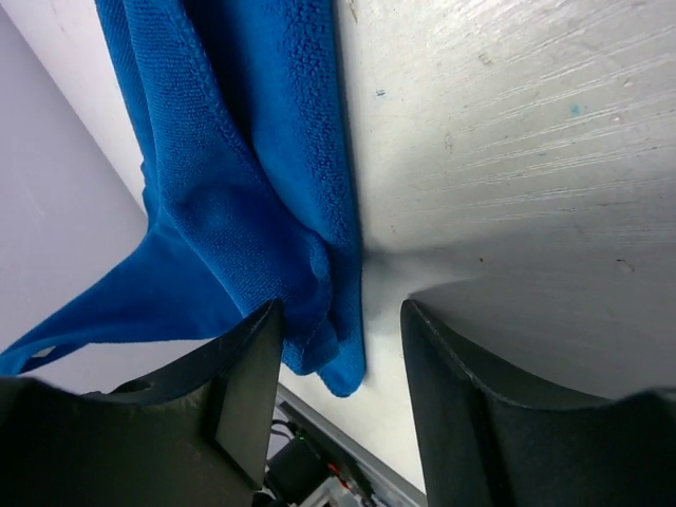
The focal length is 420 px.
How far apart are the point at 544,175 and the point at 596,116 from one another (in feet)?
0.049

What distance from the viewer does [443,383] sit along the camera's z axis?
3.48 inches

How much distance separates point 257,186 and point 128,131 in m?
0.294

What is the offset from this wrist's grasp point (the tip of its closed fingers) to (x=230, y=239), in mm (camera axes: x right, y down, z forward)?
(-42, -26, 5)

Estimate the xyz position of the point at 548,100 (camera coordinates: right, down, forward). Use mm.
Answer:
(34, -27, 70)

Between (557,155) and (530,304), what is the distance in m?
0.041

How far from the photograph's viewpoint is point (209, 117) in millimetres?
132

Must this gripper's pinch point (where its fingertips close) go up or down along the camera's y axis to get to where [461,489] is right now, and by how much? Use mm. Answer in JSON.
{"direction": "down", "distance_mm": 24}

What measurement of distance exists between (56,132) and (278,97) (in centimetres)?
66.5

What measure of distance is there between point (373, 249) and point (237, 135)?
6.0cm

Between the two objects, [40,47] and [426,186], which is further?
[40,47]

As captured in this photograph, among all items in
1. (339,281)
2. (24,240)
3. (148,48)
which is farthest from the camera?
(24,240)

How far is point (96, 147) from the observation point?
639 mm

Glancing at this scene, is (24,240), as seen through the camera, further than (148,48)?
Yes

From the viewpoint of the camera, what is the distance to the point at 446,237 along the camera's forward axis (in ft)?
0.369

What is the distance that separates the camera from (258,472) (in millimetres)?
106

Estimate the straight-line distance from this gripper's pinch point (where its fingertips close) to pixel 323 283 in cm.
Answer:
1.2

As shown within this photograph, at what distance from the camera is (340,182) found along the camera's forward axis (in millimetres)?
125

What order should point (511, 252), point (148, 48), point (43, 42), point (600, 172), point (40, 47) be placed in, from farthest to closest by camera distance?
1. point (40, 47)
2. point (43, 42)
3. point (148, 48)
4. point (511, 252)
5. point (600, 172)

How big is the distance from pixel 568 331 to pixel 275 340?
3.22 inches

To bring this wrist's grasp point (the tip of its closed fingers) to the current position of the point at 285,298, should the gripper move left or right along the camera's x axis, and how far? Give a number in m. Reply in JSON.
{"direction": "left", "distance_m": 0.021}

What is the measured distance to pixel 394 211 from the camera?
0.408 feet

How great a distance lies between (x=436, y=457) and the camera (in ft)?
0.311

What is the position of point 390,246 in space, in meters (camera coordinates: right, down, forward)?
(0.014, -0.004, 0.138)

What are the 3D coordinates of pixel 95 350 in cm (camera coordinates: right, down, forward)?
(-39.1, 14.0, 64.1)

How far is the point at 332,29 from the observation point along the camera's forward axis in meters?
0.097
